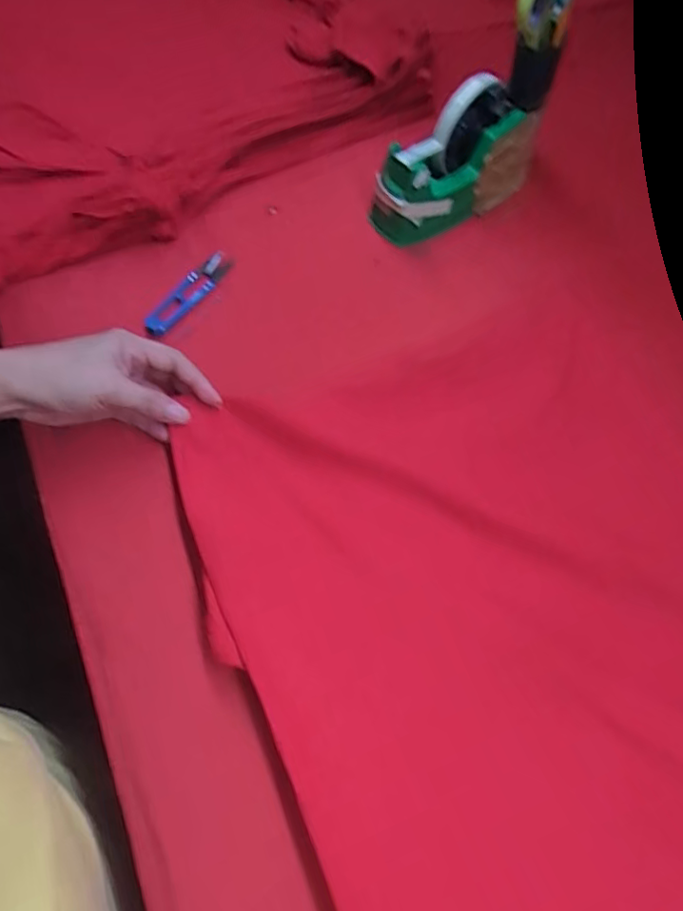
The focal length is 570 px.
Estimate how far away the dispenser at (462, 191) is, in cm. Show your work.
Endpoints: (388, 241), (536, 114)
Real size ≈ 17.3 cm
Apparent size = √((536 − 388)² + (241 − 114)²) = 195 px
Distance = focal length × real size ÷ apparent size = 570 × 17.3 ÷ 195 = 50.6 cm
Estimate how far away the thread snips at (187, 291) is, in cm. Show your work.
Endpoints: (147, 335), (225, 257)
Real size ≈ 9.2 cm
Apparent size = √((225 − 147)² + (335 − 257)²) = 110 px
Distance = focal length × real size ÷ apparent size = 570 × 9.2 ÷ 110 = 47.7 cm
